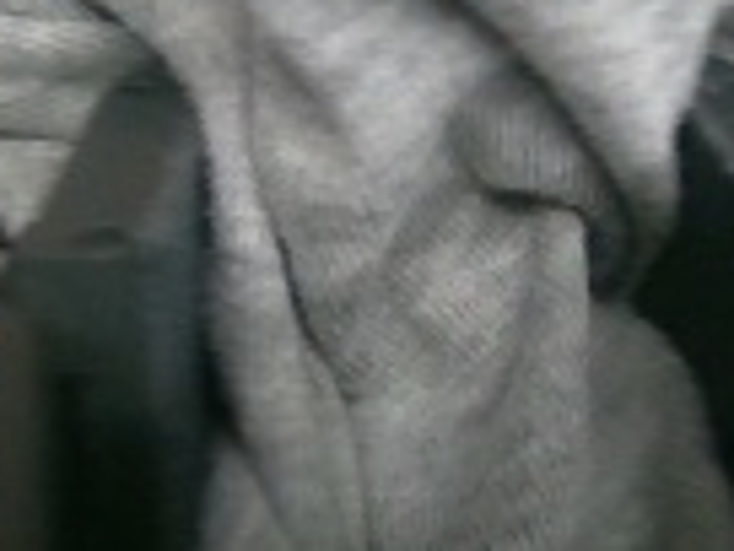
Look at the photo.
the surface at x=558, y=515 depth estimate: 3 in
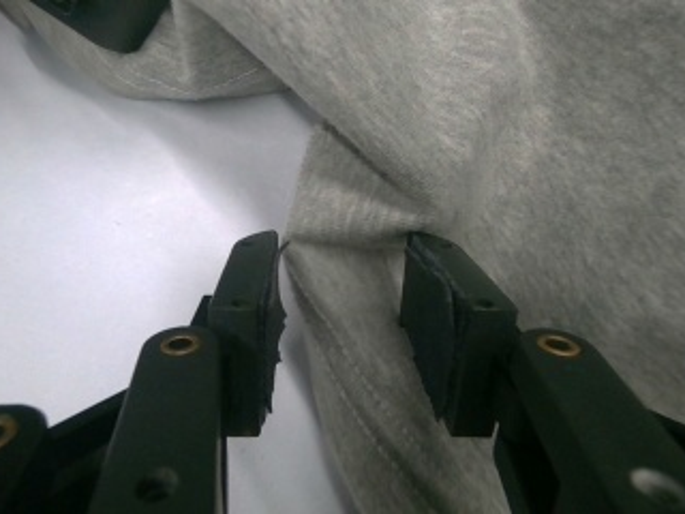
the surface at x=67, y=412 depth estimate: 4 in
